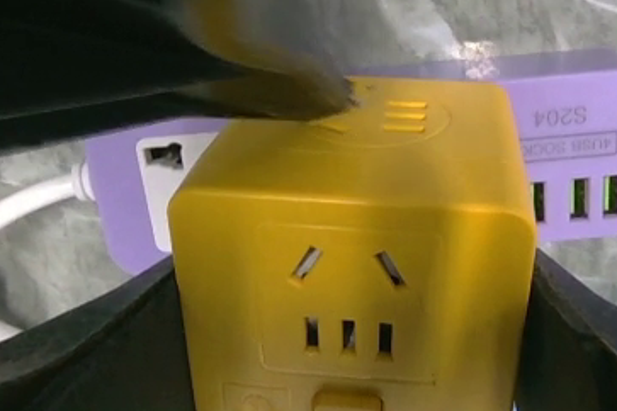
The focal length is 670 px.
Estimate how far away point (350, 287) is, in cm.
10.8
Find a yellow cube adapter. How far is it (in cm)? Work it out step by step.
Pixel: (354, 247)
Edge pixels: (173, 253), (529, 283)
Size in the image = sqrt((529 - 173)**2 + (283 - 253)**2) = 357 px
Physical size ~ 5.8 cm
Depth = focal length * physical size / size in the image = 670 * 5.8 / 357 = 10.9 cm
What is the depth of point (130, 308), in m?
0.10
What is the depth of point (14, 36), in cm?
7.2
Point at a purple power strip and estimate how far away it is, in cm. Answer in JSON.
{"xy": [592, 111], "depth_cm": 18.0}
